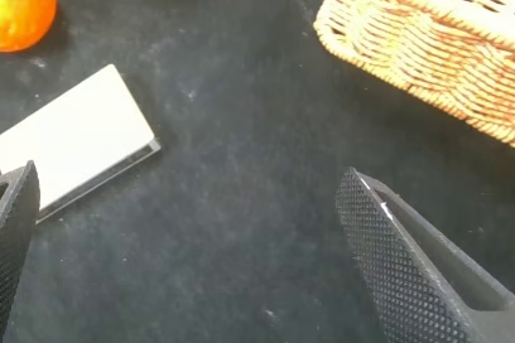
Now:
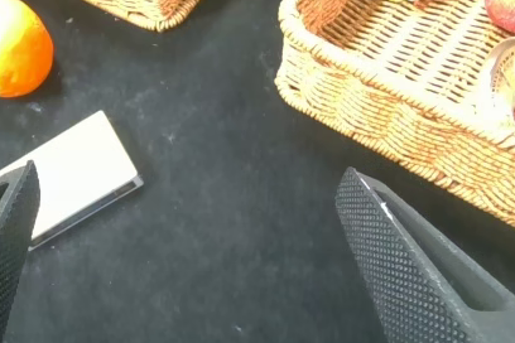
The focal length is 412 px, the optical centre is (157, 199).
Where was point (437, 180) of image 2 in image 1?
[514, 142]
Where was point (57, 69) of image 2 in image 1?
[61, 18]
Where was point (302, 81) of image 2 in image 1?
[349, 23]
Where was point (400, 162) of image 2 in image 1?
[468, 119]
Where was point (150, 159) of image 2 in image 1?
[168, 120]
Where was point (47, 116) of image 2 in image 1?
[51, 73]
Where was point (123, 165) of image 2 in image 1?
[137, 131]
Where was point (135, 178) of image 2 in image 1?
[151, 142]
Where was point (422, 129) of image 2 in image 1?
[507, 77]
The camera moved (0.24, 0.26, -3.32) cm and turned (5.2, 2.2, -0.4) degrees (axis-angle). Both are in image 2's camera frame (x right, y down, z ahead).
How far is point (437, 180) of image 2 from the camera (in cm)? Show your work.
Same point in image 1: (514, 142)
Lens distortion: small
With the camera's turn undone = (514, 142) rotated by (-5.2, -2.2, 0.4) degrees = (485, 183)
Disparity in x = 485 - 437 = 48 px
Pixels from centre = 485 - 157 = 328 px
Depth = (focal length * move right - pixels from centre * move ahead) / disparity = (412 * 0.24 - 328 * (-3.32)) / 48 = (98.88 - (-1088.96)) / 48 = 1187.84 / 48 = 24.7 cm
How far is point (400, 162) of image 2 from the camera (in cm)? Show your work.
Same point in image 1: (468, 119)
Lens distortion: small
With the camera's turn undone = (468, 119) rotated by (-5.2, -2.2, 0.4) degrees = (441, 161)
Disparity in x = 441 - 400 = 41 px
Pixels from centre = 441 - 157 = 284 px
Depth = (focal length * move right - pixels from centre * move ahead) / disparity = (412 * 0.24 - 284 * (-3.32)) / 41 = (98.88 - (-942.88)) / 41 = 1041.76 / 41 = 25.4 cm
